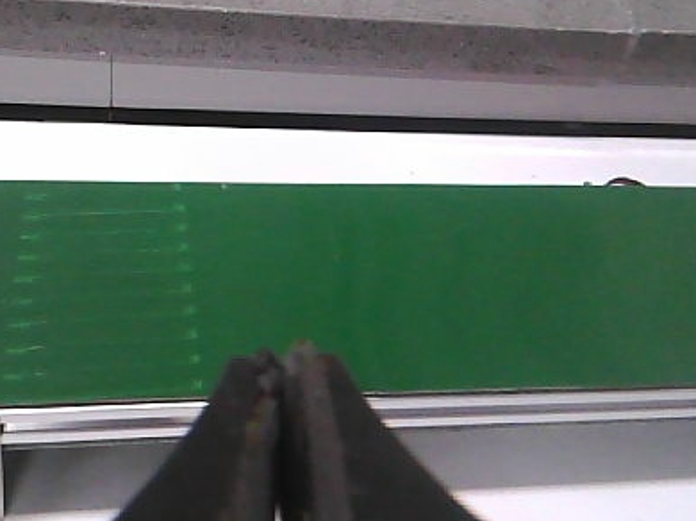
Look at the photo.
camera-to-spot at column 252, row 150 distance - 0.618 m
the spot at column 686, row 247 depth estimate - 0.492 m
the spot at column 409, row 145 camera depth - 0.655 m
the spot at column 641, row 127 z-depth - 0.723 m
